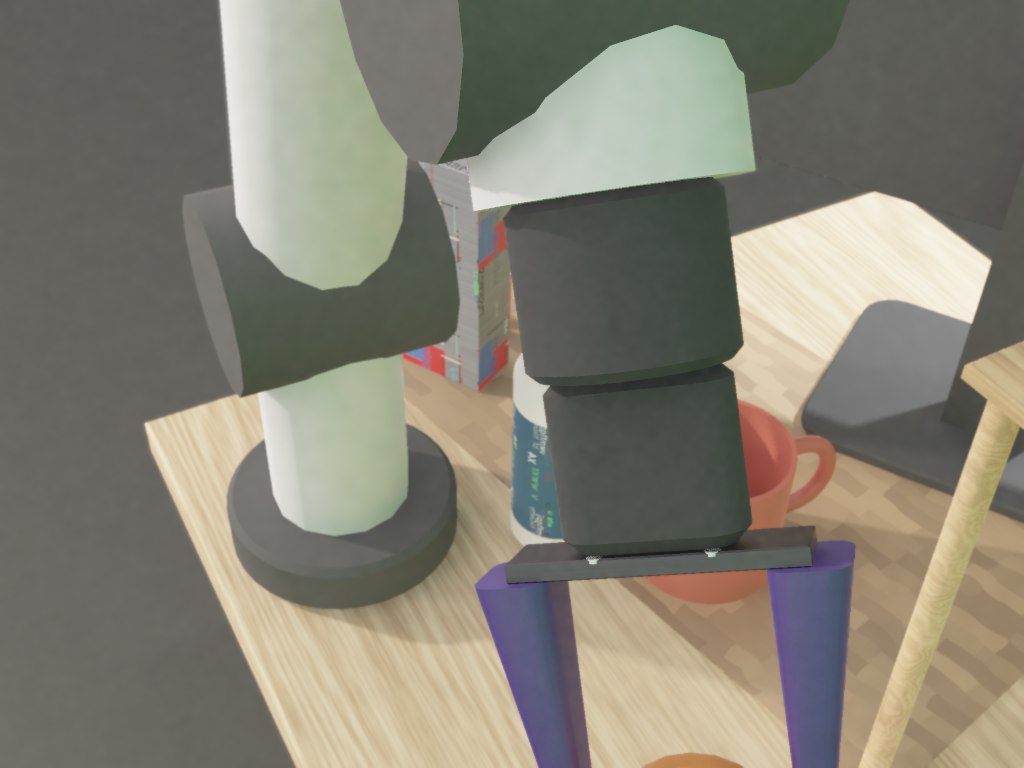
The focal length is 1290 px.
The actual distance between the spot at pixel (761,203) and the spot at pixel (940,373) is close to 1508mm.
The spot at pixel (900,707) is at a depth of 601mm.
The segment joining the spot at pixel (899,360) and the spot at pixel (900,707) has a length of 348mm.
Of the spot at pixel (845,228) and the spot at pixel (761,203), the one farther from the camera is the spot at pixel (761,203).
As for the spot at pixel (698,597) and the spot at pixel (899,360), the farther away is the spot at pixel (899,360).
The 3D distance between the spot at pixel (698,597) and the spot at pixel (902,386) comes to 238mm.
